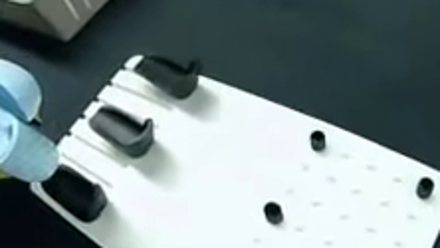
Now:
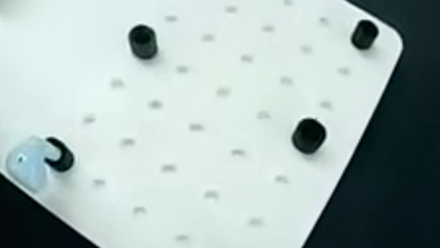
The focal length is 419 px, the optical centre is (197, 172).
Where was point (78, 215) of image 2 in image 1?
out of view
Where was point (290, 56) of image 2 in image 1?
[373, 211]
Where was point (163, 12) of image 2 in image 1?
[284, 187]
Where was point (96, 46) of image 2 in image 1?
[239, 213]
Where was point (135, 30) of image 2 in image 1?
[268, 206]
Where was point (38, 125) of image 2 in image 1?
out of view
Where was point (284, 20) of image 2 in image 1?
[368, 184]
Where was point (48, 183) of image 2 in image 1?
out of view
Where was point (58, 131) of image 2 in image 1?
out of view
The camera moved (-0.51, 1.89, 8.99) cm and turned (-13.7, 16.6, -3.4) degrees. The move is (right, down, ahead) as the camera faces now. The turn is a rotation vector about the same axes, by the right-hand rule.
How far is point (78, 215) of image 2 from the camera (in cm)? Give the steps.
Match in image 1: out of view, so can't triangulate
Depth by eye ≈ 16.1 cm
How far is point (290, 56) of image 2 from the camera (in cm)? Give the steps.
Match in image 1: (373, 211)
Lens distortion: too large to triangulate
Depth by eye ≈ 17.8 cm
